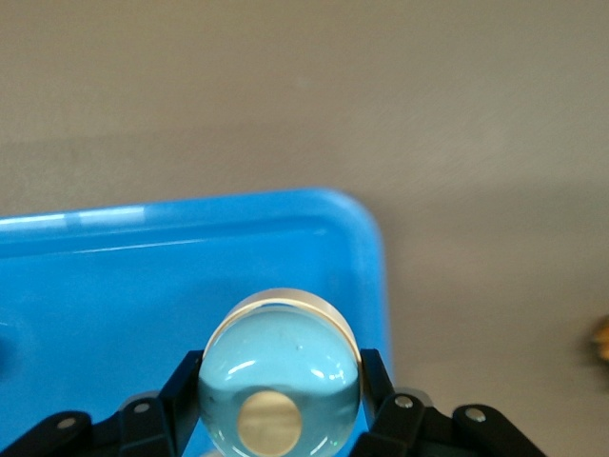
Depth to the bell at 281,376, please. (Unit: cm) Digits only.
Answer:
11
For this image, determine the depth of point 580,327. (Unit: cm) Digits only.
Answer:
24
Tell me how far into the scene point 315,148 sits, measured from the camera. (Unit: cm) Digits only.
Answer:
22
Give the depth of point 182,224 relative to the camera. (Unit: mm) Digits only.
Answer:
189
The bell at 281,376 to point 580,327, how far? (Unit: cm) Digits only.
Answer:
22
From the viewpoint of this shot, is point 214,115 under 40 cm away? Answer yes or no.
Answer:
yes
